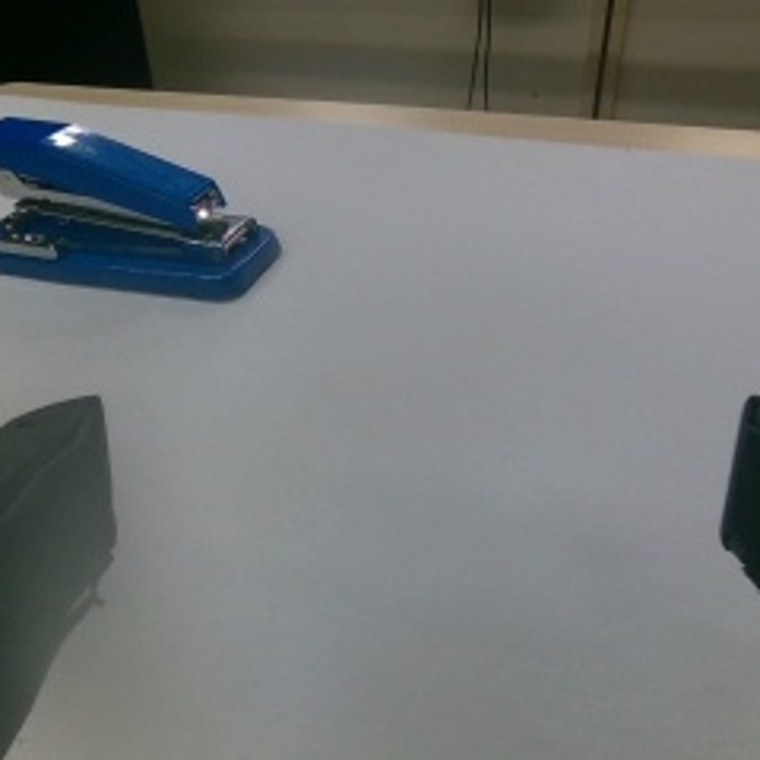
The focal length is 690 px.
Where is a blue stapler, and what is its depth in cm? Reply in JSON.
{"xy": [118, 226], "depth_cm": 29.1}
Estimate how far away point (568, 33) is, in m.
1.317
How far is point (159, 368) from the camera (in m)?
0.249
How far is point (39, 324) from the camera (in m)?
0.278
